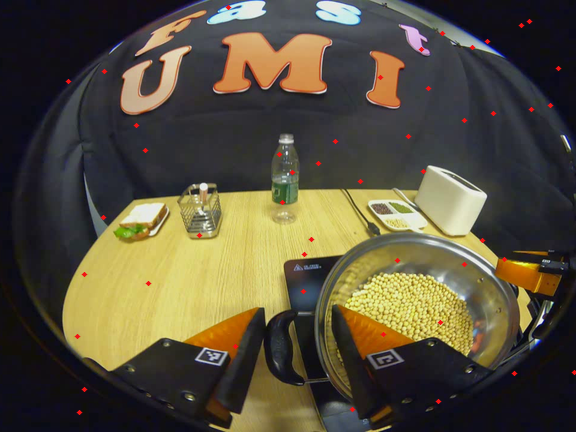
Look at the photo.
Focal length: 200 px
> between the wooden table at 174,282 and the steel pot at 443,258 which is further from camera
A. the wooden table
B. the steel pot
A.
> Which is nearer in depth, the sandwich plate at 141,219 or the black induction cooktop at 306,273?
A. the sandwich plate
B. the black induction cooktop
B.
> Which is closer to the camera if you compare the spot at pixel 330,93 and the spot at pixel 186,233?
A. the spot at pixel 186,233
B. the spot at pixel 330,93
A.
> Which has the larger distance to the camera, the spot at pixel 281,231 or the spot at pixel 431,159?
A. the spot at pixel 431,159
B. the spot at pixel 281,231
A.
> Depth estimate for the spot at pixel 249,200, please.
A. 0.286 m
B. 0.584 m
B.
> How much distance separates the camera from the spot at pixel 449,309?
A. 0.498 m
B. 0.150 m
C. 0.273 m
B.
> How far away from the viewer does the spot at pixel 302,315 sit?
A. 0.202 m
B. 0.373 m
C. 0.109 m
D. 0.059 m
A.
